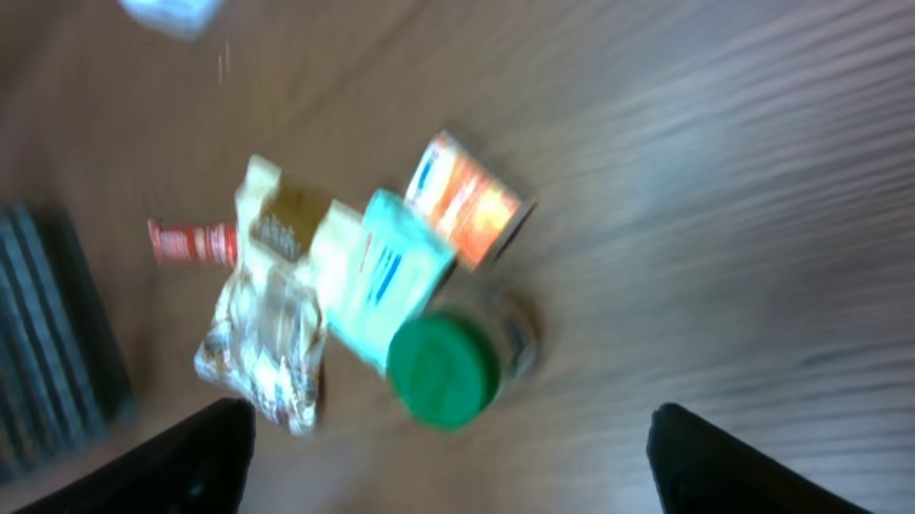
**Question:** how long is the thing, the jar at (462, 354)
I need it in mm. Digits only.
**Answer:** 107

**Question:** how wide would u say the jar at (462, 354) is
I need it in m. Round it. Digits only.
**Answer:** 0.06

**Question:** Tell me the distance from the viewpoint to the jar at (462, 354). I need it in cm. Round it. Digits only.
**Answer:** 25

